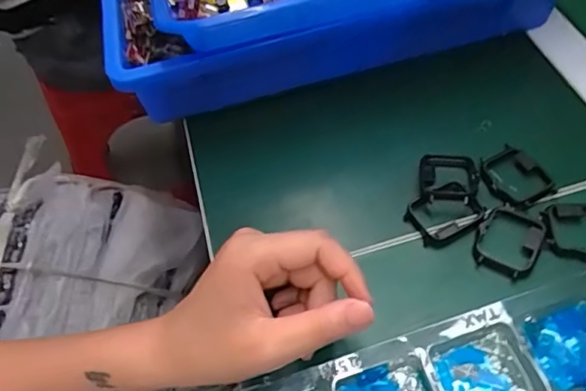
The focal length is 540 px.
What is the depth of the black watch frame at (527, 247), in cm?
32.8
